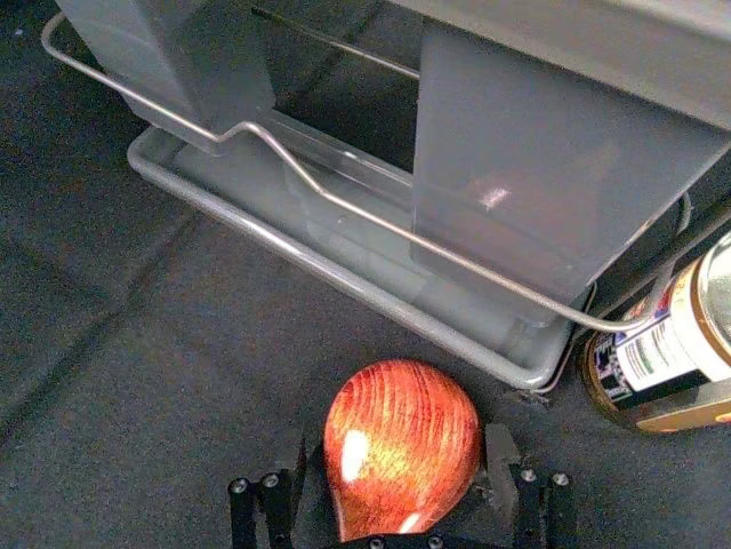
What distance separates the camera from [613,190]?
9.2 cm

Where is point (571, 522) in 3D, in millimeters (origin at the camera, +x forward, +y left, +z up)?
(121, -56, -67)

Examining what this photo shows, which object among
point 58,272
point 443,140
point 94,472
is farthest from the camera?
point 58,272

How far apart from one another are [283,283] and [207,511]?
0.339 feet

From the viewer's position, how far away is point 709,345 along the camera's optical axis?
4.59 inches

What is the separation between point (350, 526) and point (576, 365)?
0.382 feet

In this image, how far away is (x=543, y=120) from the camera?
8.8 centimetres

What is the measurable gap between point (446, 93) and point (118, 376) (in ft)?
0.631

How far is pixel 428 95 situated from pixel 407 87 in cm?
18.2

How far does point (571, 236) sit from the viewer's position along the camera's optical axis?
11.2 centimetres

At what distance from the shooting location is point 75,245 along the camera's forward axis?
0.769 ft

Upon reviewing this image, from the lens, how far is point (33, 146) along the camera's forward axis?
0.261m

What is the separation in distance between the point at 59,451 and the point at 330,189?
173mm

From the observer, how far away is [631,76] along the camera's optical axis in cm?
6.3

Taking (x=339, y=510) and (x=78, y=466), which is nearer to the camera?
(x=339, y=510)

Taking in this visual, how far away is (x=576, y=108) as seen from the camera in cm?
8.2

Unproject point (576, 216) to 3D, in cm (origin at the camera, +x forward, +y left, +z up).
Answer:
(10.5, -5.0, 1.4)

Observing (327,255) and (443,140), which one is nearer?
(443,140)

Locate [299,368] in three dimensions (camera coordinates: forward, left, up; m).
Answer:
(0.204, 0.029, -0.042)

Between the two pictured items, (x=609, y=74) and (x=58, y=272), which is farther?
(x=58, y=272)

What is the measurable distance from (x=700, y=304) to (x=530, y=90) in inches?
3.11

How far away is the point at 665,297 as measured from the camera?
13.5cm

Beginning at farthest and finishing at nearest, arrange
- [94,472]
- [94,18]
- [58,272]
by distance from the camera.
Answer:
1. [58,272]
2. [94,472]
3. [94,18]
